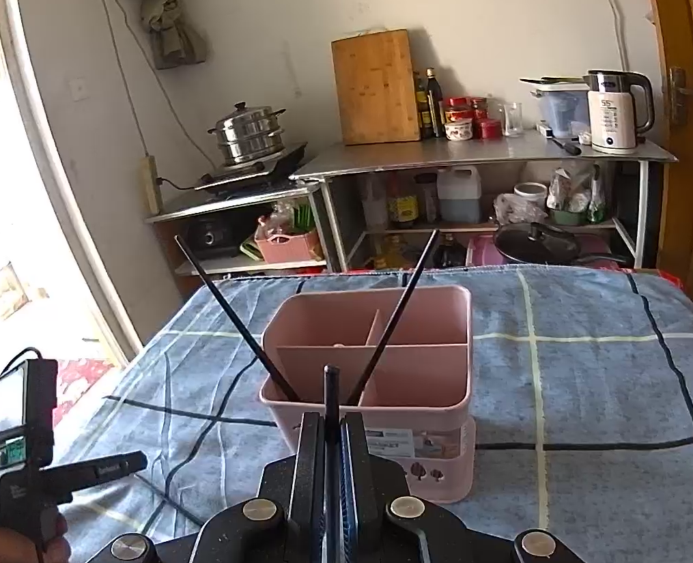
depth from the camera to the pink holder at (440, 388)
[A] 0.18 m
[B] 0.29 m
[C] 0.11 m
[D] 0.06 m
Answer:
B
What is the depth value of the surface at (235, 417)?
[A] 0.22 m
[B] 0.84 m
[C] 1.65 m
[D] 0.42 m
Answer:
D
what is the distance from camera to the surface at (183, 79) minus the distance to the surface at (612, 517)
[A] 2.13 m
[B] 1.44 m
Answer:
B
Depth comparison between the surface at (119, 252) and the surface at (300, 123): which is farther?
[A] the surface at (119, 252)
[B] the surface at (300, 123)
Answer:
B
